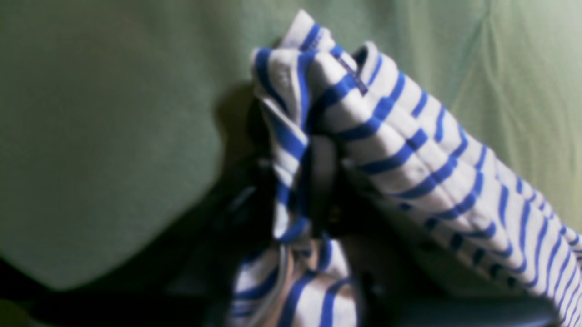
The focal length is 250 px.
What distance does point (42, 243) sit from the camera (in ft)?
0.275

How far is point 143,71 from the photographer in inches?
3.66

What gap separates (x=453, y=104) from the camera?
141mm

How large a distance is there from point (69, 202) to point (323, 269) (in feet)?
0.323

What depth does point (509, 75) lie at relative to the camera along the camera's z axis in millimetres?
156

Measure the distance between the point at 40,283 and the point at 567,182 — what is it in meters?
0.309

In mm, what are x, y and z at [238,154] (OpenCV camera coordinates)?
(-24, -5, 105)

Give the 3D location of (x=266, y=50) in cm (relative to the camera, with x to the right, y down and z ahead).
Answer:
(-1.2, -4.8, 10.1)

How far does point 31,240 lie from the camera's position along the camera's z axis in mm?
83

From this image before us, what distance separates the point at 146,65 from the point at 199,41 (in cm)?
2.2

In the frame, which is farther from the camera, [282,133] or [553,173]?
[553,173]

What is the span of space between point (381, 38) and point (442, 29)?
0.042 metres

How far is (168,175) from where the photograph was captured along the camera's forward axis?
97mm

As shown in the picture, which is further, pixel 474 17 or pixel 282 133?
pixel 474 17

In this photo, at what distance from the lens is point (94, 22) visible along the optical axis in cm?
8.8

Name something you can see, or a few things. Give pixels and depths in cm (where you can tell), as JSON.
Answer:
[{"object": "pale green table", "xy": [100, 136], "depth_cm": 8.9}, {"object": "t-shirt", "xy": [409, 150]}]

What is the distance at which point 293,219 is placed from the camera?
0.326 ft
